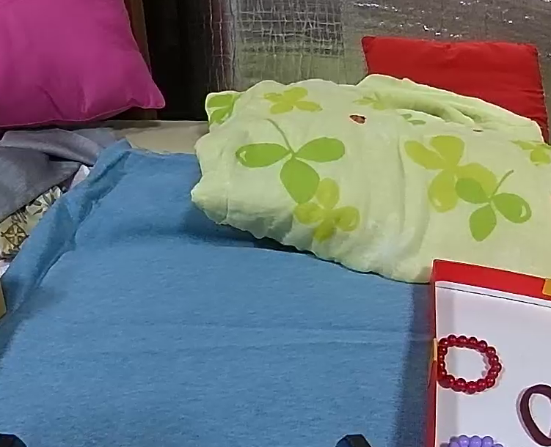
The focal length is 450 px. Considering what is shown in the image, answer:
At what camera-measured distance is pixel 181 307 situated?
0.395 meters

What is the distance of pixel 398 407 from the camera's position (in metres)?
0.294

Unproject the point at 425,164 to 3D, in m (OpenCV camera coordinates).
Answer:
(0.166, -0.070, 0.476)

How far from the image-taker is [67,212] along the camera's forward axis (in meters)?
0.525

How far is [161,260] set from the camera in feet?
1.554

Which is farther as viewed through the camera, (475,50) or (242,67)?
(242,67)

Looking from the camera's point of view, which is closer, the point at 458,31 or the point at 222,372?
the point at 222,372

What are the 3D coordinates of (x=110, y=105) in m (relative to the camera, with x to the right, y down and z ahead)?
(-0.260, -0.205, 0.694)

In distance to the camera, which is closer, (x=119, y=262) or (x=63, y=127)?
(x=119, y=262)

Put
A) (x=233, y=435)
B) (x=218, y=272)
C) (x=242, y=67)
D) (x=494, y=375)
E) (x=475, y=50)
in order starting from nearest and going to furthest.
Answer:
(x=233, y=435) → (x=494, y=375) → (x=218, y=272) → (x=475, y=50) → (x=242, y=67)

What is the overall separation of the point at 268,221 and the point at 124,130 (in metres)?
0.420

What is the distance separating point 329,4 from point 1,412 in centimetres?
99.5

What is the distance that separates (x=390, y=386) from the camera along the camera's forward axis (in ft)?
1.029

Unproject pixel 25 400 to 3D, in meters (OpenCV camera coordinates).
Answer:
(-0.188, 0.131, 0.283)

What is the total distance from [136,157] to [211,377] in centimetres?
39.7

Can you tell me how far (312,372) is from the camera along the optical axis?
1.063ft

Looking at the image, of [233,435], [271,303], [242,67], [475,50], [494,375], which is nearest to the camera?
[233,435]

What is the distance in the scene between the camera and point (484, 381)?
1.013 feet

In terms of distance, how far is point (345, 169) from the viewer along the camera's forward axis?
18.15 inches

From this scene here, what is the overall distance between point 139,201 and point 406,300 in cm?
33.7

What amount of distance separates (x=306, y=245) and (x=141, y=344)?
20.3 cm

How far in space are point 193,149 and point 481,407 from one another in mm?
536

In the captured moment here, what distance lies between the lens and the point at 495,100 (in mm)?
867
